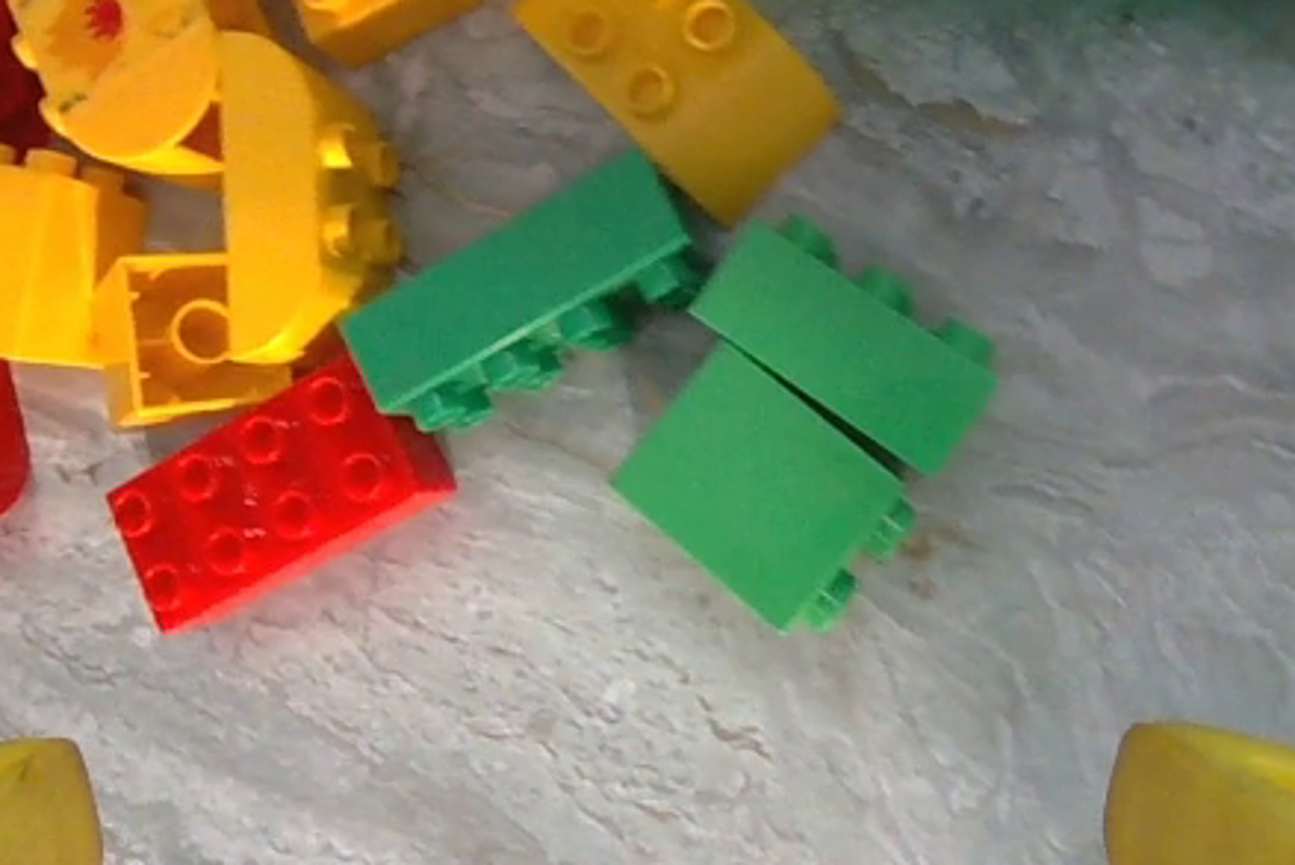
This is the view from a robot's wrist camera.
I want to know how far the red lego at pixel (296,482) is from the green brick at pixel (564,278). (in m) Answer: 0.069 m
